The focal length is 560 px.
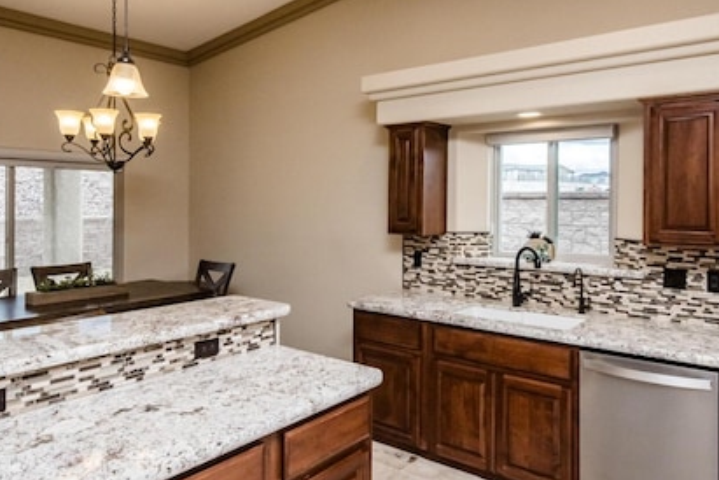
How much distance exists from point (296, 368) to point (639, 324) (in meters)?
1.92

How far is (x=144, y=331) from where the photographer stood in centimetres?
201

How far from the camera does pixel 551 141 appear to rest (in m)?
3.57

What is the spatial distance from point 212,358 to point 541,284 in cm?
213

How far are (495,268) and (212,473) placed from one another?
8.47 ft

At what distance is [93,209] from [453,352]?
13.2 feet

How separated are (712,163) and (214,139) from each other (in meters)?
4.63

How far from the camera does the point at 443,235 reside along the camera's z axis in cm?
395

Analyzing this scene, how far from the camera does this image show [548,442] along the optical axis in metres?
2.82

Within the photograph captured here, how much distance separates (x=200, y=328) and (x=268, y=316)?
1.06 feet

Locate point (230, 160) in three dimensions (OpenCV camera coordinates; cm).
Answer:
(-127, -79, 565)

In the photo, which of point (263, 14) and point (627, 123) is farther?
point (263, 14)

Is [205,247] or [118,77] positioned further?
[205,247]

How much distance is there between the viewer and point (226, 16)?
5.14 m

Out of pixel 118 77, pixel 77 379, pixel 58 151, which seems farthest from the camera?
pixel 58 151

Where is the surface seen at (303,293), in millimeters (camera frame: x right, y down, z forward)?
(-474, 463, 4880)

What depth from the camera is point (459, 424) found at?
3.19 metres

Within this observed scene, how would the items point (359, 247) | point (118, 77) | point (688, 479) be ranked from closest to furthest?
1. point (688, 479)
2. point (118, 77)
3. point (359, 247)

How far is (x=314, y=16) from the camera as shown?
4.75 m

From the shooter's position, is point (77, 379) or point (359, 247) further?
point (359, 247)

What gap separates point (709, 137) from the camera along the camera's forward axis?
2.53 meters

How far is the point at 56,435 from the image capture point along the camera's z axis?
1.58 metres

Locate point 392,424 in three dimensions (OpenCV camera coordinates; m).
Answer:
(0.22, 1.17, 3.52)
